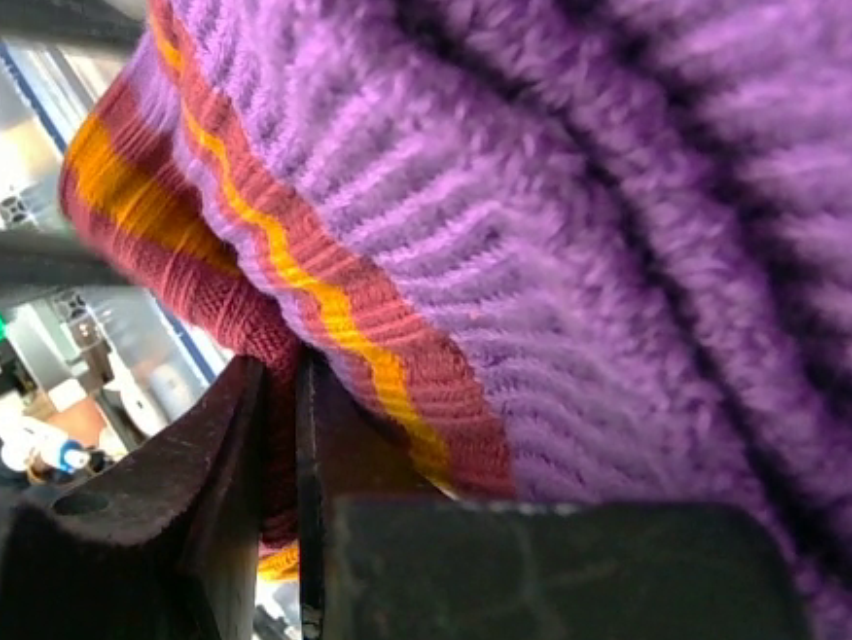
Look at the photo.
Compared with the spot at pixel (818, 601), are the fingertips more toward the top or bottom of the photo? Top.
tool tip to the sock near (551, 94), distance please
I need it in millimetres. 101 millimeters.
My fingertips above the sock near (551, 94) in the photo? No.
